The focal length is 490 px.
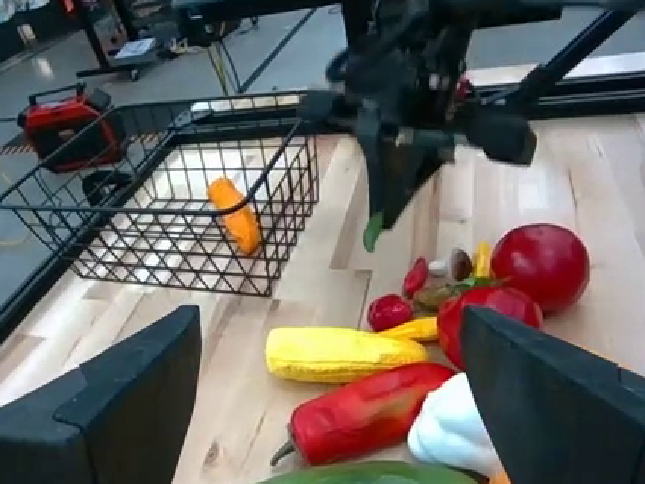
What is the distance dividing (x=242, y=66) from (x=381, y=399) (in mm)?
3502

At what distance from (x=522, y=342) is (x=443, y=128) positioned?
0.304 meters

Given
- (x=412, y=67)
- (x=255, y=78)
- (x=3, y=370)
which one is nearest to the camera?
(x=412, y=67)

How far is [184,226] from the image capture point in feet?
1.908

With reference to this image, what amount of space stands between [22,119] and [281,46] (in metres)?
1.883

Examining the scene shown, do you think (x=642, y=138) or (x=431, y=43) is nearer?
(x=431, y=43)

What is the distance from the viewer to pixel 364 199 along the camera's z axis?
558 mm

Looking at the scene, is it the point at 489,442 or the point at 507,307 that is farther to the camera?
the point at 507,307

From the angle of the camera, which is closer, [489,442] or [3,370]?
[489,442]

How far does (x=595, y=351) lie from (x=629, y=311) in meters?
0.048

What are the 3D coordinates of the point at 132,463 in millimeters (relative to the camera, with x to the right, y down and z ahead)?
(-28, 33, 70)

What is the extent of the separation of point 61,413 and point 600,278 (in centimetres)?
43.5

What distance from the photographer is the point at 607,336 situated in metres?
0.368

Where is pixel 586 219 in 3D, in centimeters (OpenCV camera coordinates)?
(24.3, -2.1, 46.9)

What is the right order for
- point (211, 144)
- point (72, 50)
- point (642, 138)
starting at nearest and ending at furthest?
point (642, 138) < point (211, 144) < point (72, 50)

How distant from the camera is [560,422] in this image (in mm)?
76

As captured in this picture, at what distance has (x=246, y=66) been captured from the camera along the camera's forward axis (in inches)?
136.50

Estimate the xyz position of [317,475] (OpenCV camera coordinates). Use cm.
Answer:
(-0.3, 13.7, 28.7)

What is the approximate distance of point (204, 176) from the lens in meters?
0.670

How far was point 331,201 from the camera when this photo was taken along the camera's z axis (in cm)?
56.7

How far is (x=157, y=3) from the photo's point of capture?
4.160 m

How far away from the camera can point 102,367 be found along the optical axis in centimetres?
7.2

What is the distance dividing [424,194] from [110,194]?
416 mm
